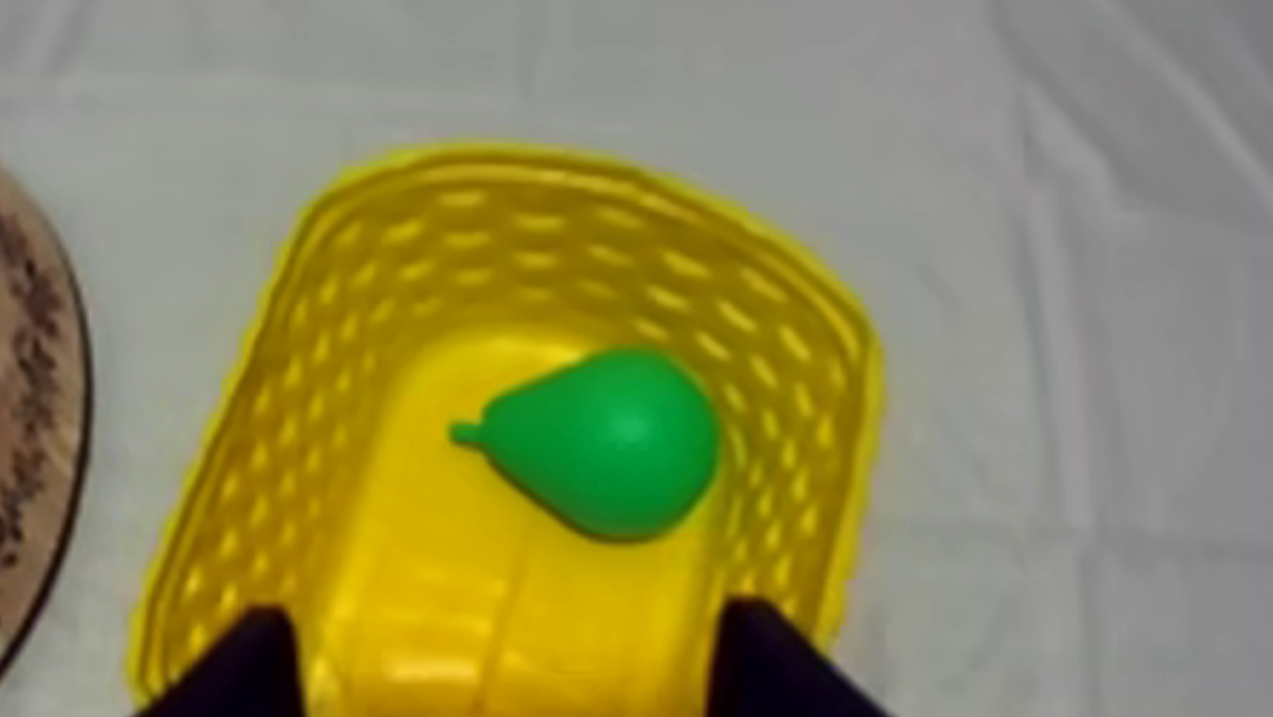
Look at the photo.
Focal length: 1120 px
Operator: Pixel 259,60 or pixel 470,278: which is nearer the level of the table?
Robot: pixel 259,60
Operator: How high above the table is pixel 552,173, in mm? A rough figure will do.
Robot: 96
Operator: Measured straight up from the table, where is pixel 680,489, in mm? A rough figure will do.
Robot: 33
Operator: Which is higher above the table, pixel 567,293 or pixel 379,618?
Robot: pixel 567,293
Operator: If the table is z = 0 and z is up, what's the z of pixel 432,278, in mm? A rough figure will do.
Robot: 42
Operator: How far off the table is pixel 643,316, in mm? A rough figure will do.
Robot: 32
